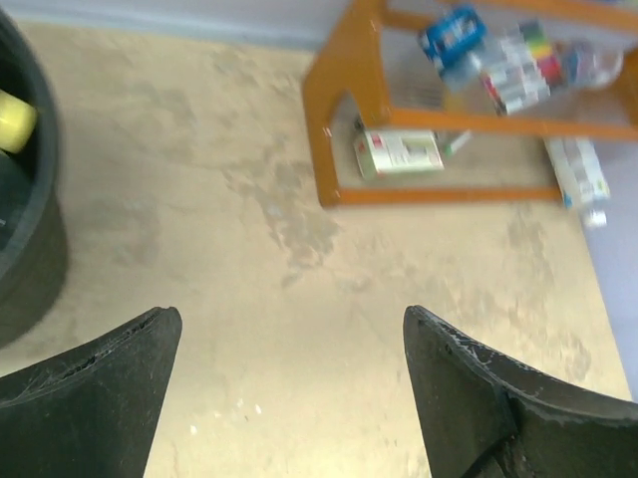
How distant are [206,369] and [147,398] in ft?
1.201

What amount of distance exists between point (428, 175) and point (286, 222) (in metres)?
0.240

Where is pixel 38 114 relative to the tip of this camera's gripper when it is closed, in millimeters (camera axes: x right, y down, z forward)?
(-137, -91, 72)

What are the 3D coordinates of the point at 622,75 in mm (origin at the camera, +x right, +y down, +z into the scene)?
(459, -248, 654)

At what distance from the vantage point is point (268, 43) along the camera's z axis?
602 mm

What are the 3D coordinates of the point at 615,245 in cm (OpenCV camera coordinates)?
(51.2, 1.1, 74.4)

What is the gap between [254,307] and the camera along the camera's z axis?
0.501 m

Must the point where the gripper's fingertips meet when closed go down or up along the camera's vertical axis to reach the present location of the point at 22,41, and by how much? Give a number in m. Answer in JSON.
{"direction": "up", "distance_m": 0.126}

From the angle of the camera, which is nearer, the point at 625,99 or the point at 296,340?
the point at 296,340

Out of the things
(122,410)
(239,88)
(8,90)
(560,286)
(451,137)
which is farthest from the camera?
(560,286)

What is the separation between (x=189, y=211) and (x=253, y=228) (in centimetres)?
7.8

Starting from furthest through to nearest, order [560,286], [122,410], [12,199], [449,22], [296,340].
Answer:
[560,286]
[296,340]
[449,22]
[12,199]
[122,410]

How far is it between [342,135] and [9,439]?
562 millimetres

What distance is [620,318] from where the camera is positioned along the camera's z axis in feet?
2.451

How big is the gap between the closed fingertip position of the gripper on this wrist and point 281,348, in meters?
0.369

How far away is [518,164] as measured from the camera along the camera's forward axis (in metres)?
0.734

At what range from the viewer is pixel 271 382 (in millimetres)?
486

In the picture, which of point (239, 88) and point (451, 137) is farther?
point (451, 137)

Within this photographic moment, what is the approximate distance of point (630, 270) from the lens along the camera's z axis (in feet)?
2.382

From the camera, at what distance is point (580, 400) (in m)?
0.071

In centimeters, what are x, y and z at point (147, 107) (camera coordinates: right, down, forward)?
(-20.7, -15.8, 51.1)

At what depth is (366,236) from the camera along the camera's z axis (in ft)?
1.918

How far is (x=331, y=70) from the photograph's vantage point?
1.693 feet

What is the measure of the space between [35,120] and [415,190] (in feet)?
1.570

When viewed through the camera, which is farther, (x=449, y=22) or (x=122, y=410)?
(x=449, y=22)

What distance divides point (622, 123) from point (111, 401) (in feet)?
2.479

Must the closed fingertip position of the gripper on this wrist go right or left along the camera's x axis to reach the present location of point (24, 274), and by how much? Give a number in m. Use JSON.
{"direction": "left", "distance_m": 0.140}
